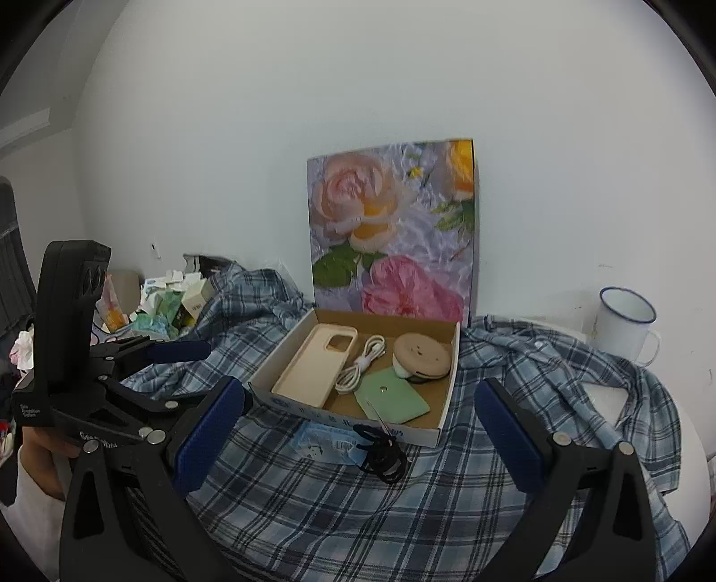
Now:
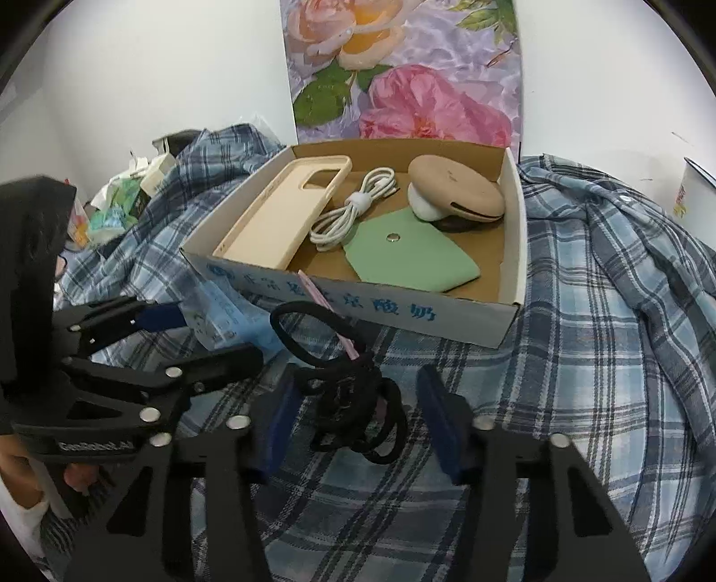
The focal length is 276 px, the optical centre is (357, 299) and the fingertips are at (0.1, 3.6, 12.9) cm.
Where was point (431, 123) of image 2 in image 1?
[410, 299]
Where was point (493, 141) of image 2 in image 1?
[450, 313]
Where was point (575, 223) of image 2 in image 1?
[497, 369]
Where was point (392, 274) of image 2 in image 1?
[382, 412]
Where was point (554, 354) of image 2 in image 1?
[467, 449]
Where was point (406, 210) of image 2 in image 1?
[390, 369]
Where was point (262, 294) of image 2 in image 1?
[308, 419]
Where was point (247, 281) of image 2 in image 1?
[299, 411]
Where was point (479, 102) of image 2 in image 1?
[443, 286]
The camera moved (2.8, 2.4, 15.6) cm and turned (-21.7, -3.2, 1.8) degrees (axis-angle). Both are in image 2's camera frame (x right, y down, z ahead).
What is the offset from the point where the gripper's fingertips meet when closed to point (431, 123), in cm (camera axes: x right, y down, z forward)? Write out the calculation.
Same point in image 1: (410, 299)
Lens distortion: too large to triangulate
Depth ≈ 23.9 cm
Right of the camera ≈ 7.8 cm
Down from the camera ≈ -18.5 cm
From the fingertips = (right, down, depth) - fingertips = (7.8, -18.5, 23.9) - (0.1, 3.6, 12.9) = (7.7, -22.1, 11.0) cm
Would the fingertips close on that exact spot? no
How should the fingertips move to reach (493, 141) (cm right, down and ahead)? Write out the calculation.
Same point in image 1: (450, 313)
Lens distortion: too large to triangulate
Depth ≈ 21.5 cm
Right of the camera ≈ 13.4 cm
Down from the camera ≈ -15.6 cm
From the fingertips = (right, down, depth) - fingertips = (13.4, -15.6, 21.5) - (0.1, 3.6, 12.9) = (13.3, -19.2, 8.6) cm
Would the fingertips close on that exact spot? no
